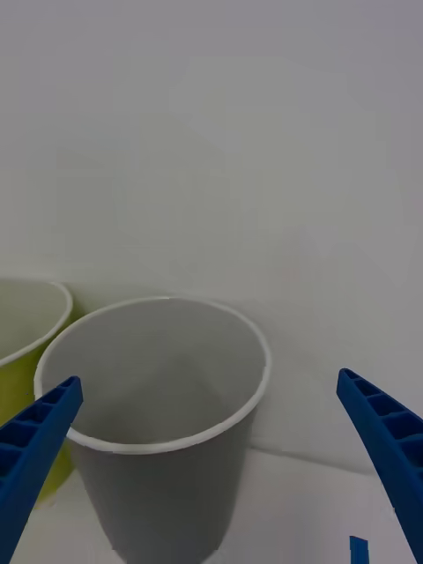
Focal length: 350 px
Operator: I want the one farther from the camera, the gray bin at (162,458) or the light green bin at (21,352).
Robot: Measured from the camera, the farther of the gray bin at (162,458) and the light green bin at (21,352) is the light green bin.
Operator: For the log: distance between the light green bin at (21,352) and the gray bin at (162,458)?
Robot: Going straight from the light green bin at (21,352) to the gray bin at (162,458) covers 6.8in.
Operator: How far into the scene is point (81,170), counting from the camera?
Robot: Point (81,170) sits 14.8in from the camera.
Operator: Which lies at a shorter distance from the camera: point (44,302) or point (404,289)?
Robot: Between point (404,289) and point (44,302), the nearer to the camera turns out to be point (404,289).
Operator: Quick one: depth of point (202,394)?
Robot: The depth of point (202,394) is 16.7in.
